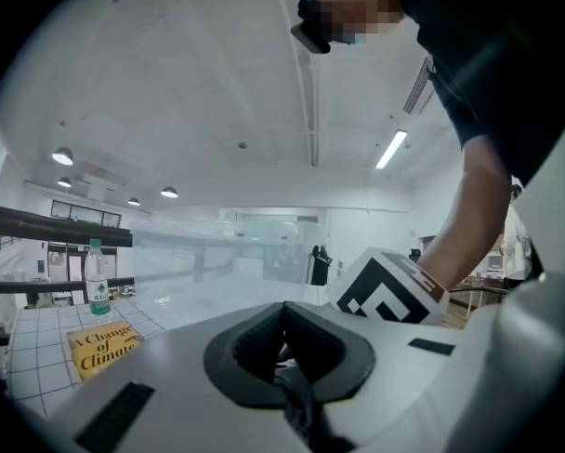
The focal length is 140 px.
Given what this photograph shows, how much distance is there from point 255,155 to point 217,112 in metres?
1.643

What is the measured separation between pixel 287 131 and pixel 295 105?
0.714m

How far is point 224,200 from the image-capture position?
4232 mm

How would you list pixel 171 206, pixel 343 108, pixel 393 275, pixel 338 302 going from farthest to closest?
pixel 171 206 → pixel 343 108 → pixel 338 302 → pixel 393 275

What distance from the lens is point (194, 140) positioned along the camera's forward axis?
9.898ft

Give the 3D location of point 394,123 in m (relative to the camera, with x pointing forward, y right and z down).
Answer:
(1.936, 2.146, -1.990)

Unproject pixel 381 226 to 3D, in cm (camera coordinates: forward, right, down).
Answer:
(334.2, 265.0, -1.2)

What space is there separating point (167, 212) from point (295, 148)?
5390mm

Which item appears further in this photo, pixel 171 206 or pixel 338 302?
pixel 171 206

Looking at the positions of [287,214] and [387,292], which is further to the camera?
[287,214]

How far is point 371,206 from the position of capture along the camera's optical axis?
3441 mm

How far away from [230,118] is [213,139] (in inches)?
34.82

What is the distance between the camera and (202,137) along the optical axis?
293.1cm

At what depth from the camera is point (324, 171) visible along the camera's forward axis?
3.756 metres

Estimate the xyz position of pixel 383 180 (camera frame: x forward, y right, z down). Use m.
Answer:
(3.425, 2.853, -1.303)

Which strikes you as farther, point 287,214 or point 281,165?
point 287,214

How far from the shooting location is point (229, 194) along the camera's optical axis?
13.802ft

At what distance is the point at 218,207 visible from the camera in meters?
4.545

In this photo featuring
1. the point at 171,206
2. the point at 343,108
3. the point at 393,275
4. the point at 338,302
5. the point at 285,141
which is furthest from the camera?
the point at 171,206

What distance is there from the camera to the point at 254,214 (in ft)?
18.491

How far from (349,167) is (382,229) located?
1.915 metres

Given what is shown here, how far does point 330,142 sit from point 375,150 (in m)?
1.143

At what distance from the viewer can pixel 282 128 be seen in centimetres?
278.7
